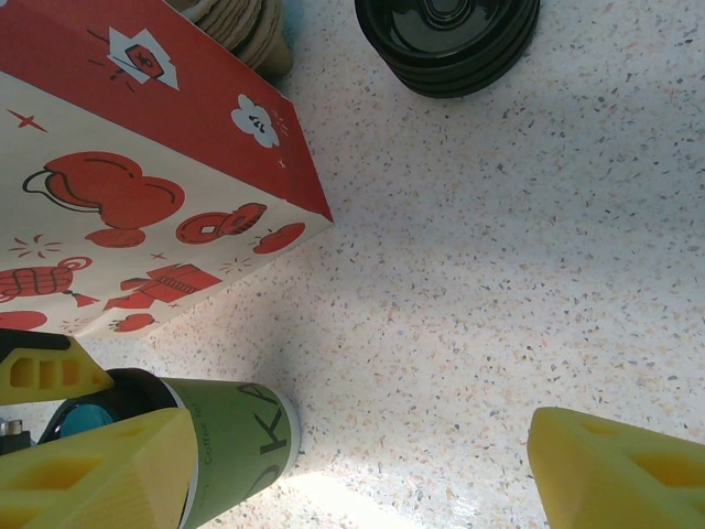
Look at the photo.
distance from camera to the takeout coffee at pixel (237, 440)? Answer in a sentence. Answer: From the viewpoint of this photo, the takeout coffee at pixel (237, 440) is 0.215 m away.
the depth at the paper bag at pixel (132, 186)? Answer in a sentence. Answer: The depth of the paper bag at pixel (132, 186) is 0.189 m.
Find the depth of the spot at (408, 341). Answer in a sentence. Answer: The distance between the lens and the spot at (408, 341) is 0.251 m.
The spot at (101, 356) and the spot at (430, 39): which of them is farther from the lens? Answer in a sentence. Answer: Looking at the spot at (101, 356) and the spot at (430, 39), the one further back is the spot at (101, 356).
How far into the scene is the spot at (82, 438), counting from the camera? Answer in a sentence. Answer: In this image, the depth of the spot at (82, 438) is roughly 0.076 m.
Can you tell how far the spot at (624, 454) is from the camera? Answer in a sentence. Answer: The estimated depth of the spot at (624, 454) from the camera is 0.068 m.
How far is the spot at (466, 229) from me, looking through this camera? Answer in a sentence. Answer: In this image, the depth of the spot at (466, 229) is roughly 0.245 m.
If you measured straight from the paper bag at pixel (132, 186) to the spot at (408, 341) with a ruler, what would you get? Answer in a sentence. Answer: A string stretched from the paper bag at pixel (132, 186) to the spot at (408, 341) would measure 0.163 m.
